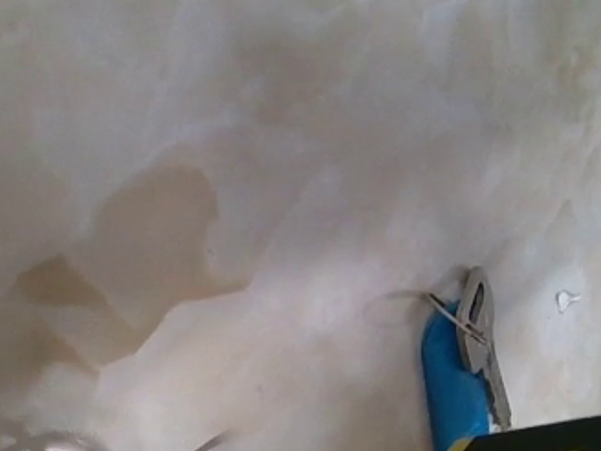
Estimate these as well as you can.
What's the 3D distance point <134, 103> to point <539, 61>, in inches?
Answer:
5.3 inches
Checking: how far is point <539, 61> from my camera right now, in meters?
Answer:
0.211 meters
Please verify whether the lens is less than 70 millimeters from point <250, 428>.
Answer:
no
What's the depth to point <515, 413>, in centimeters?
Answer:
21.7 centimeters
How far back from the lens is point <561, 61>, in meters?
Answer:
0.221 meters
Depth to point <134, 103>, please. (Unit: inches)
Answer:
4.4 inches
